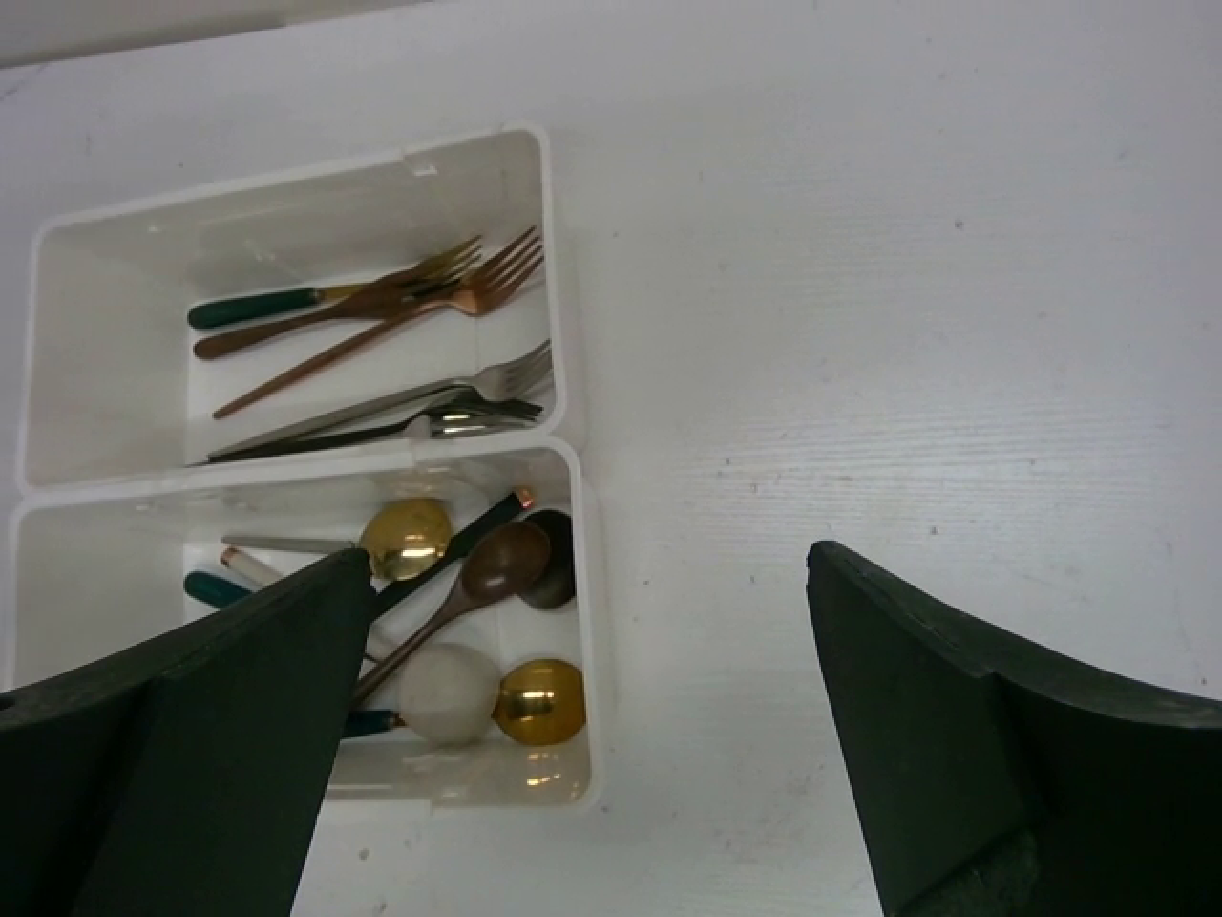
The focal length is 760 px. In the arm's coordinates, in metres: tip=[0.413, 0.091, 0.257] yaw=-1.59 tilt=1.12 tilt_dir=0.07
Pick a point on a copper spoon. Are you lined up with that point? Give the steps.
Copper spoon: pixel (506, 562)
Spot straight below the gripper: (701, 611)
Offset right in the picture ≈ -0.086 m
Offset up in the picture ≈ 0.023 m
Picture right, in the arm's axes = (cos(yaw), sin(yaw)) = (cos(-1.59), sin(-1.59)) = (-0.019, -1.000)
Picture up, in the arm's axes = (-sin(yaw), cos(yaw)) = (1.000, -0.019)
Move = offset right × picture right + offset up × picture up = -0.086 × (-0.019, -1.000) + 0.023 × (1.000, -0.019) = (0.025, 0.086) m
Goal = tip + move = (0.413, 0.091) + (0.025, 0.086) = (0.438, 0.177) m
Distance to move = √(0.025² + 0.086²) = 0.090 m
Lined up (within 0.02 m)? 0.090 ≥ 0.02, so no
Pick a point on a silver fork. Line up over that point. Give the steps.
Silver fork: pixel (506, 381)
Spot straight below the gripper: (701, 611)
Offset right in the picture ≈ -0.093 m
Offset up in the picture ≈ 0.118 m
Picture right, in the arm's axes = (cos(yaw), sin(yaw)) = (cos(-1.59), sin(-1.59)) = (-0.019, -1.000)
Picture up, in the arm's axes = (-sin(yaw), cos(yaw)) = (1.000, -0.019)
Move = offset right × picture right + offset up × picture up = -0.093 × (-0.019, -1.000) + 0.118 × (1.000, -0.019) = (0.120, 0.091) m
Goal = tip + move = (0.413, 0.091) + (0.120, 0.091) = (0.533, 0.182) m
Distance to move = √(0.120² + 0.091²) = 0.151 m
Lined up before the move (within 0.02 m)? 0.151 ≥ 0.02, so no
